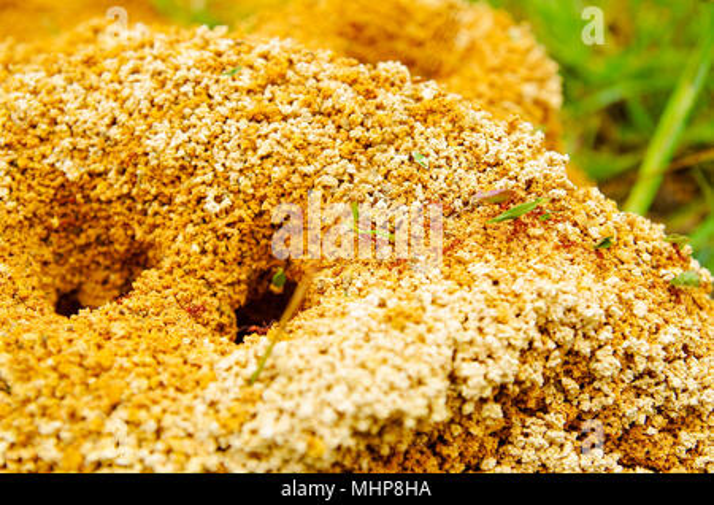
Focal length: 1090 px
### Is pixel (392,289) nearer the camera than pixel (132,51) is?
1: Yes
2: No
1: Yes

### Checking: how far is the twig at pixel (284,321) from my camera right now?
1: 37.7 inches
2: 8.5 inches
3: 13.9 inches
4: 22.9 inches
2: 8.5 inches

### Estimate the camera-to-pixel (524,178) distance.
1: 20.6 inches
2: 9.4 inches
2: 9.4 inches

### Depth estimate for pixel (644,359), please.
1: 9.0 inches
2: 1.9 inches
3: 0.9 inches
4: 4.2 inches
1: 9.0 inches

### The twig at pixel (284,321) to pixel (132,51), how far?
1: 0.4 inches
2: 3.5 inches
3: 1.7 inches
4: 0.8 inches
2: 3.5 inches

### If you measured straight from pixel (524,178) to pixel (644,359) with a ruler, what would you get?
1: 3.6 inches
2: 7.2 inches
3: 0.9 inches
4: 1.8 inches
4: 1.8 inches

